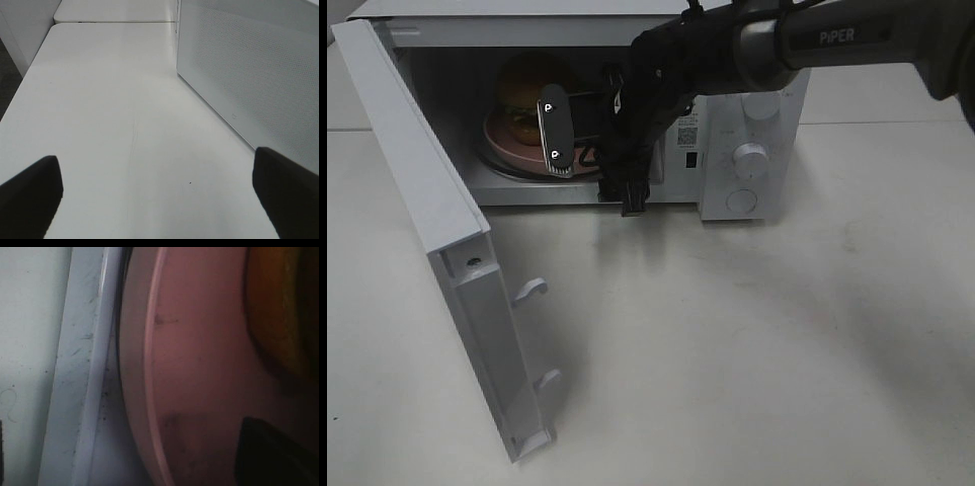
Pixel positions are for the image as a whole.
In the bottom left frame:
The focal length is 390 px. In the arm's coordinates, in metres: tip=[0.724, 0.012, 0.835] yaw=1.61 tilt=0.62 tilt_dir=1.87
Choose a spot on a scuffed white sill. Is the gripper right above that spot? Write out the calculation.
Scuffed white sill: at (82, 370)
Going straight down, the gripper lands at: (18, 380)
Error right in the image ~ 0.013 m
Error up in the image ~ 0.011 m
Image right, in the arm's axes = (cos(yaw), sin(yaw)) = (cos(1.61), sin(1.61)) = (-0.039, 0.999)
Image up, in the arm's axes = (-sin(yaw), cos(yaw)) = (-0.999, -0.039)
Move = error right * image right + error up * image up = 0.013 * (-0.039, 0.999) + 0.011 * (-0.999, -0.039) = (-0.011, 0.013) m
Target = tip + move = (0.724, 0.012) + (-0.011, 0.013) = (0.713, 0.025) m
Distance to move = sqrt((-0.011)**2 + 0.013**2) = 0.017 m
Lined up (within 0.02 m)? 0.017 < 0.02, so yes
